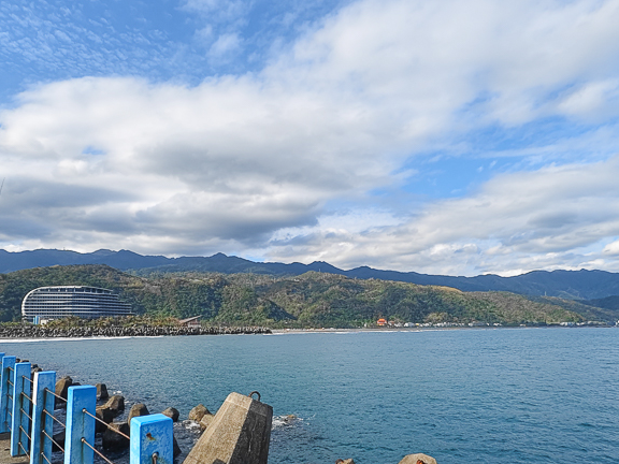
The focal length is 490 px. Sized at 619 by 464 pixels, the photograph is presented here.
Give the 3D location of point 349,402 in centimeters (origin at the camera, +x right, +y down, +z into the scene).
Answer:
(248, 1063, 2885)

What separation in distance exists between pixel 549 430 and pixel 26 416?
22.1 meters

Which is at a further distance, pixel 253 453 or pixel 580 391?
pixel 580 391

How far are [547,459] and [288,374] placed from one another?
29.0 metres

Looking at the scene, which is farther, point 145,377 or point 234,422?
point 145,377

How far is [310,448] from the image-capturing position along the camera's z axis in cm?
1797

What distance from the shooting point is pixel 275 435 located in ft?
64.7

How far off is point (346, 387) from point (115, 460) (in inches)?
925

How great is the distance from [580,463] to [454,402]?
12.2 meters

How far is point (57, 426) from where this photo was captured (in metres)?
13.5

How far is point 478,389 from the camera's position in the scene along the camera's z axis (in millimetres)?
34308

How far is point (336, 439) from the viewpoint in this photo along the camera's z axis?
766 inches

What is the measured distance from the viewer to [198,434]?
1839 cm

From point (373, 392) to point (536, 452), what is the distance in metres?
15.8

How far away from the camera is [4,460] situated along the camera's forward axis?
748 centimetres

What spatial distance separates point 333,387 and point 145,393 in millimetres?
13234

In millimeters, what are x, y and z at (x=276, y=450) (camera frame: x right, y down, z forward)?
(-1233, 8378, 17620)

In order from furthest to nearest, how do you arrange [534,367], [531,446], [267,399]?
[534,367], [267,399], [531,446]

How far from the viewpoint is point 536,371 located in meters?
46.3

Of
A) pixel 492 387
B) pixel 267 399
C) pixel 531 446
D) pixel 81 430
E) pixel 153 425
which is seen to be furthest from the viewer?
pixel 492 387

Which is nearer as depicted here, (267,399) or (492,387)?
(267,399)

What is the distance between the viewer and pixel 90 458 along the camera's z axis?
472 cm

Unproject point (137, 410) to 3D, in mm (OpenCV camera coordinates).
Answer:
(-6114, 6472, 16778)
